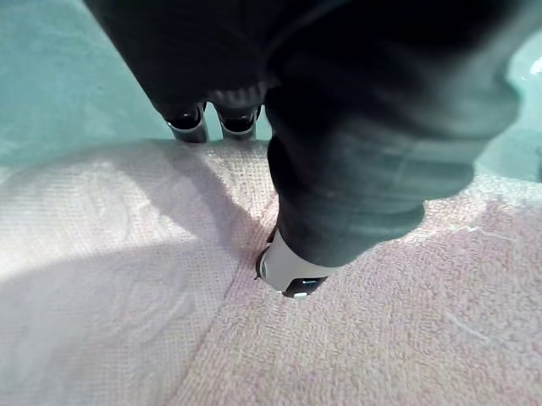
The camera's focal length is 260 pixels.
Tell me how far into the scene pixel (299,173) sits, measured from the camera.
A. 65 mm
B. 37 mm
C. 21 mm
A. 65 mm
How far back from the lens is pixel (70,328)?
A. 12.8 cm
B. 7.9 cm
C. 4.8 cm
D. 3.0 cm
A. 12.8 cm
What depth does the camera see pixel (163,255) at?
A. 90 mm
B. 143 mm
B. 143 mm
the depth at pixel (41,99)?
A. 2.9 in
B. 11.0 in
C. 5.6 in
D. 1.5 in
C. 5.6 in
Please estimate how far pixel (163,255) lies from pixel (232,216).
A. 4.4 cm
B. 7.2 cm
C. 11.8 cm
A. 4.4 cm
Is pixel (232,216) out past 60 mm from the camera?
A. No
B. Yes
B. Yes
